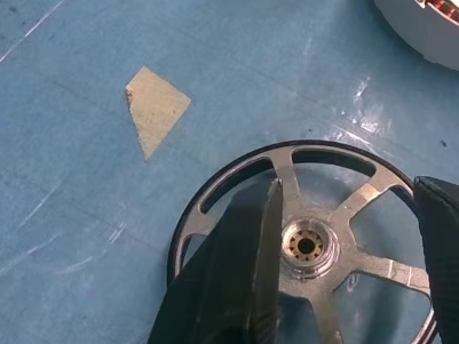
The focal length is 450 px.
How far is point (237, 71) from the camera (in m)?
0.183
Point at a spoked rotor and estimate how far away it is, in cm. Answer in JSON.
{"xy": [308, 284], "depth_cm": 12.5}
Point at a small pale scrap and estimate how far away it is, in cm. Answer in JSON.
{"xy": [156, 106], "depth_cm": 17.2}
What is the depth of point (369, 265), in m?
0.129
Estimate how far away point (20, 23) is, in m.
0.175
